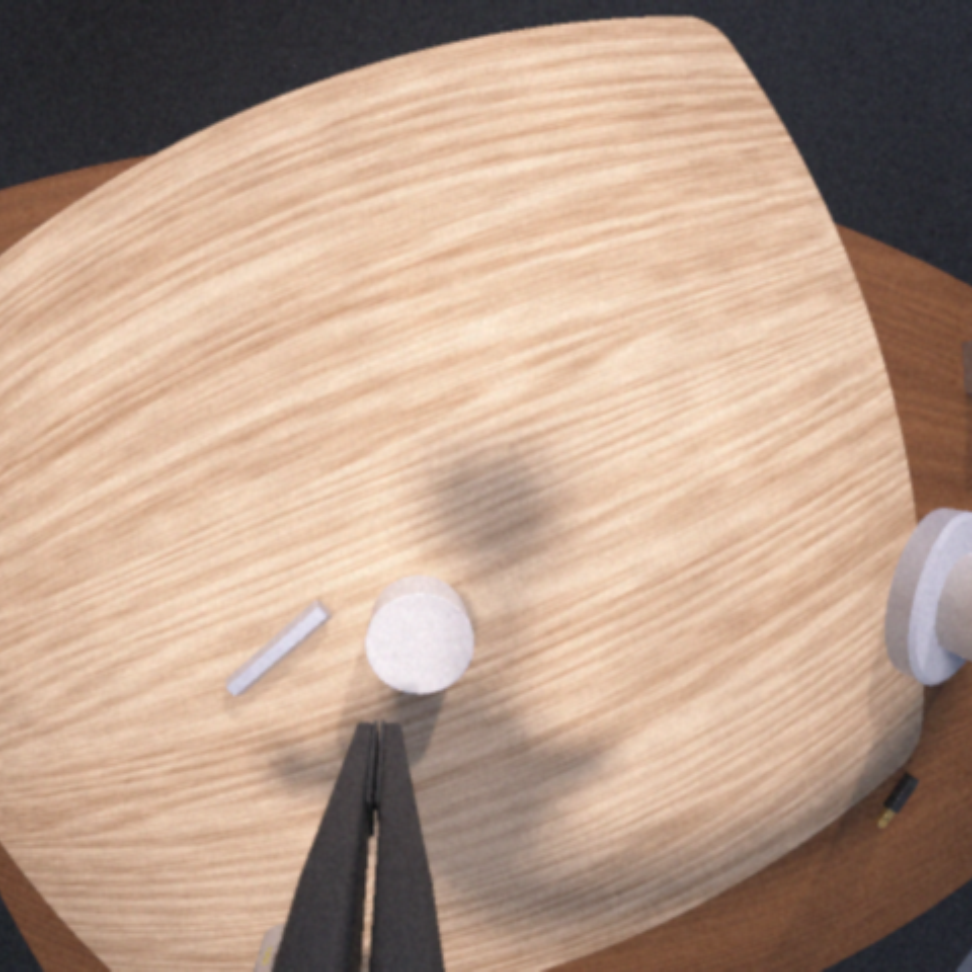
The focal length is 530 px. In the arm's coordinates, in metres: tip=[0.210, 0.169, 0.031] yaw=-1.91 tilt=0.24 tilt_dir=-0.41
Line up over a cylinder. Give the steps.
Cylinder: at (420, 634)
Going straight down, the gripper lands at: (387, 665)
Gap right in the picture ≈ 0.011 m
Gap up in the picture ≈ 0.020 m
Picture right, in the arm's axes = (cos(yaw), sin(yaw)) = (cos(-1.91), sin(-1.91)) = (-0.333, -0.943)
Picture up, in the arm's axes = (-sin(yaw), cos(yaw)) = (0.943, -0.333)
Move = gap right · picture right + gap up · picture up = 0.011 · (-0.333, -0.943) + 0.020 · (0.943, -0.333) = (0.015, -0.017) m
New position = tip + move = (0.210, 0.169) + (0.015, -0.017) = (0.225, 0.152) m
Distance to move = √(0.015² + (-0.017)²) = 0.023 m
Lined up already (within 0.02 m)? 0.023 ≥ 0.02, so no
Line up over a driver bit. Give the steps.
Driver bit: at (278, 649)
Going straight down, the gripper lands at: (387, 665)
Gap right in the picture ≈ -0.037 m
Gap up in the picture ≈ 0.008 m
Picture right, in the arm's axes = (cos(yaw), sin(yaw)) = (cos(-1.91), sin(-1.91)) = (-0.333, -0.943)
Picture up, in the arm's axes = (-sin(yaw), cos(yaw)) = (0.943, -0.333)
Move = gap right · picture right + gap up · picture up = -0.037 · (-0.333, -0.943) + 0.008 · (0.943, -0.333) = (0.020, 0.032) m
New position = tip + move = (0.210, 0.169) + (0.020, 0.032) = (0.230, 0.201) m
Distance to move = √(0.020² + 0.032²) = 0.038 m
Lined up already (within 0.02 m)? 0.038 ≥ 0.02, so no
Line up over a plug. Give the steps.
Plug: at (898, 798)
Going straight down, the gripper lands at: (387, 665)
Gap right in the picture ≈ 0.292 m
Gap up in the picture ≈ -0.123 m
Picture right, in the arm's axes = (cos(yaw), sin(yaw)) = (cos(-1.91), sin(-1.91)) = (-0.333, -0.943)
Picture up, in the arm's axes = (-sin(yaw), cos(yaw)) = (0.943, -0.333)
Move = gap right · picture right + gap up · picture up = 0.292 · (-0.333, -0.943) + (-0.123) · (0.943, -0.333) = (-0.213, -0.234) m
New position = tip + move = (0.210, 0.169) + (-0.213, -0.234) = (-0.003, -0.065) m
Distance to move = √((-0.213)² + (-0.234)²) = 0.316 m
Lined up already (within 0.02 m)? 0.316 ≥ 0.02, so no
